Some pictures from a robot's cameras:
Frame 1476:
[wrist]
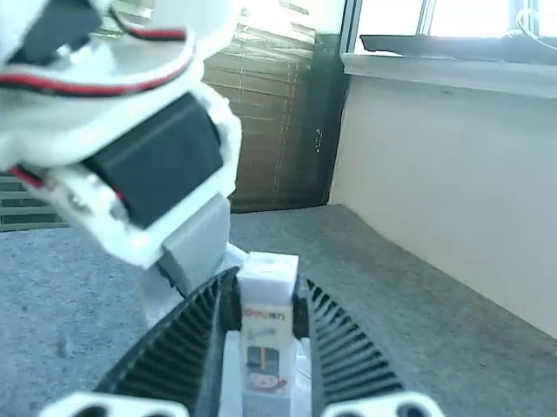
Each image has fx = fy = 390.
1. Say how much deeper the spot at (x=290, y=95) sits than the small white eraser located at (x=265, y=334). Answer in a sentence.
I'd say 22.3 inches.
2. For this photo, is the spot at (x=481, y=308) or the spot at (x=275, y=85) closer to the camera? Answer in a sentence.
It looks like the spot at (x=481, y=308) is nearer.
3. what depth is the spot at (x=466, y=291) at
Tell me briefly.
Somewhere near 19.3 inches.
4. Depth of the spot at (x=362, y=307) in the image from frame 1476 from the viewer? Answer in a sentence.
The spot at (x=362, y=307) in the image from frame 1476 sits about 16.8 inches away.
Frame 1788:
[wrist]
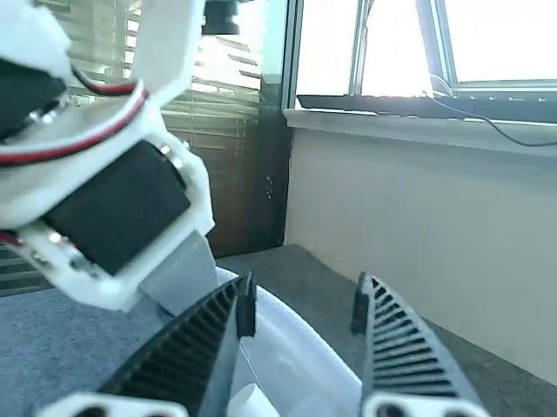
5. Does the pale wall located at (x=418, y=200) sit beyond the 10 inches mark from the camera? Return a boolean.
true
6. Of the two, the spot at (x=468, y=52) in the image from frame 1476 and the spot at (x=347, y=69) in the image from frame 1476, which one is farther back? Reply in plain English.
The spot at (x=347, y=69) in the image from frame 1476, I'd say.
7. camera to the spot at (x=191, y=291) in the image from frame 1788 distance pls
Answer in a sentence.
It's roughly 5.4 inches from the lens.
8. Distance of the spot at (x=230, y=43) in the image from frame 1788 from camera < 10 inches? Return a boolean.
false
